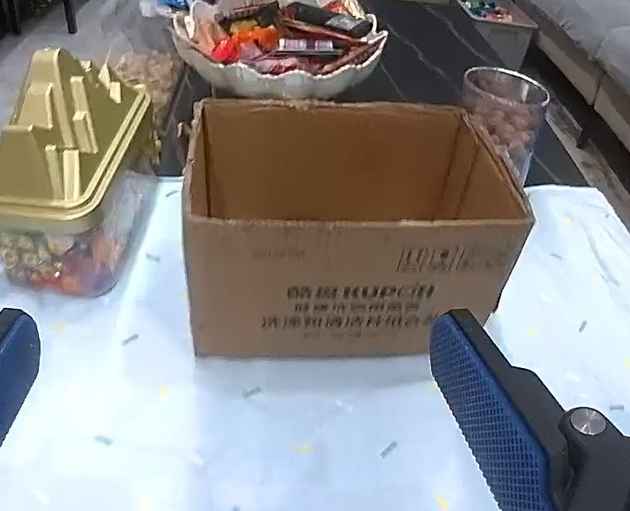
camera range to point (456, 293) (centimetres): 37.3
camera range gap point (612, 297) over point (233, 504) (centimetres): 16.2
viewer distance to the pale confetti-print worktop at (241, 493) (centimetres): 33.7
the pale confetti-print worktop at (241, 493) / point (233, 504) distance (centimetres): 1.0
